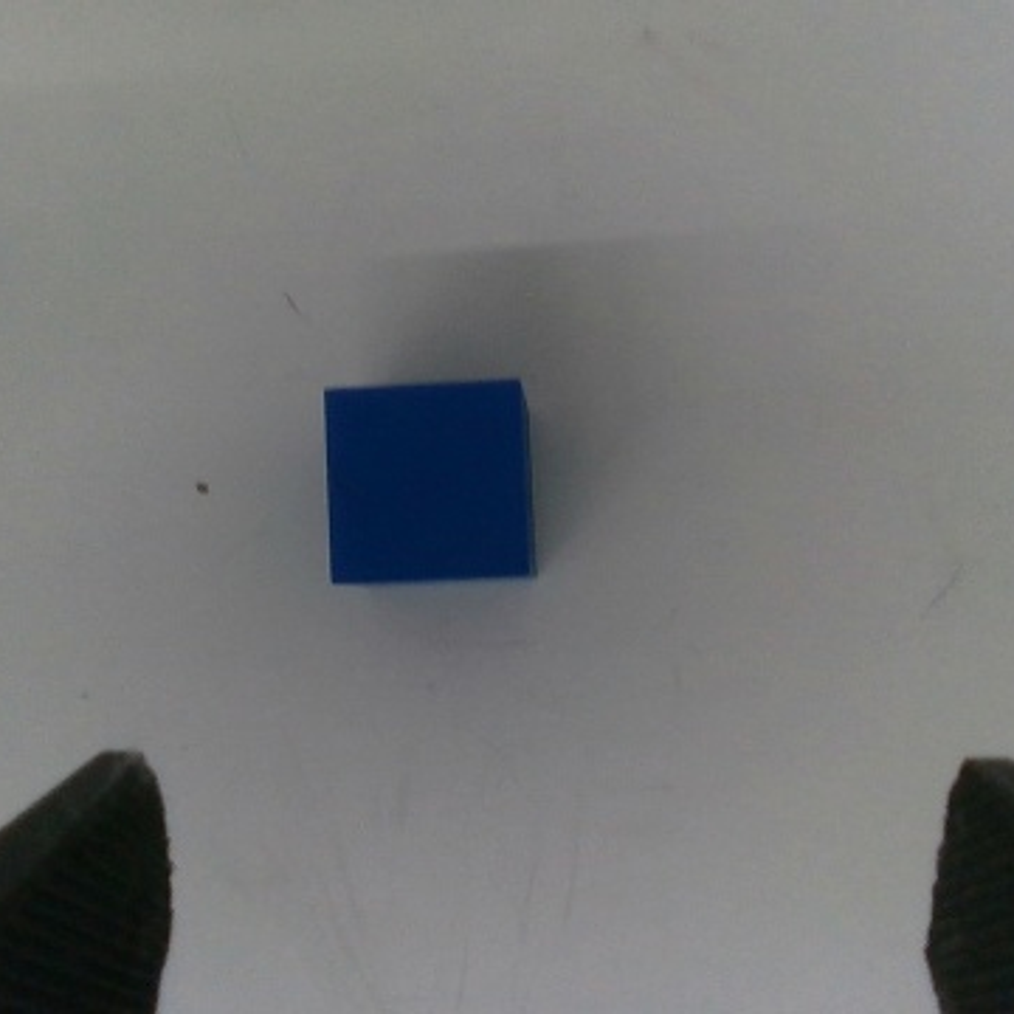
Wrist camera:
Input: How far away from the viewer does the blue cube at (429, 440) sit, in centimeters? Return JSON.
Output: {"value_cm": 31.2}
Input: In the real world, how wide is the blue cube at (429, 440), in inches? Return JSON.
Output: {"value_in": 2.0}
